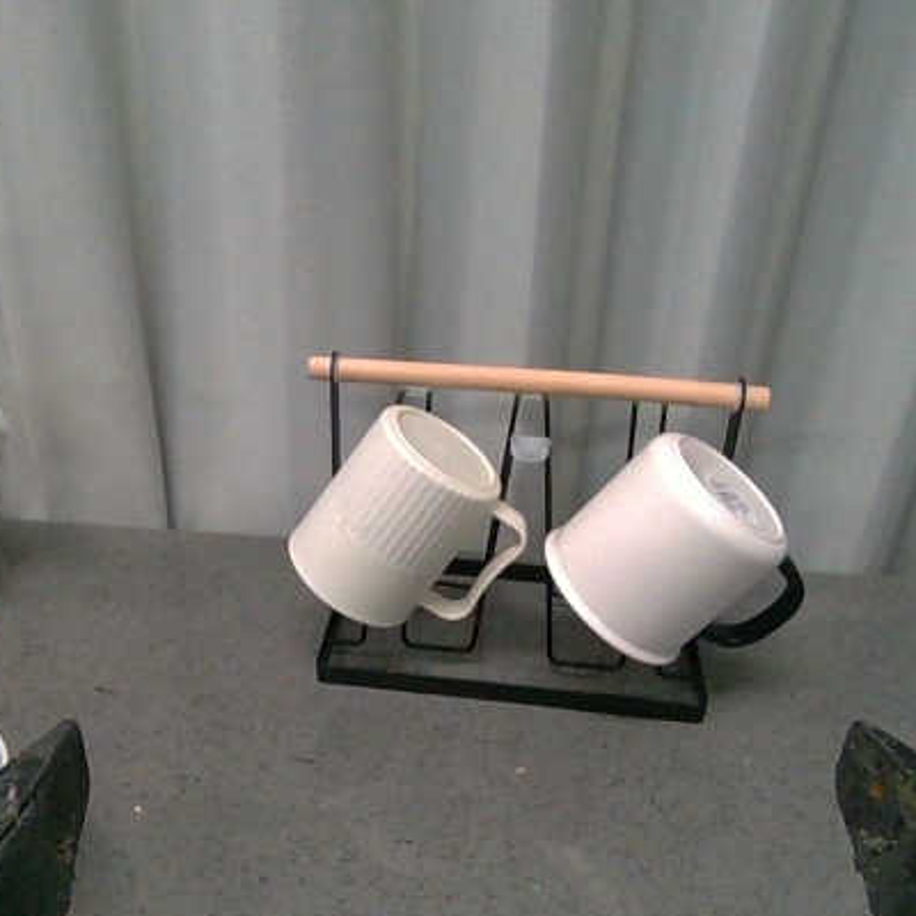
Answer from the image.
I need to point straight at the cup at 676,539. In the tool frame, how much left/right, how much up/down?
Right by 5.4 in and down by 5.8 in.
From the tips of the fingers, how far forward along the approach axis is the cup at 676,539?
Roughly 11.8 in.
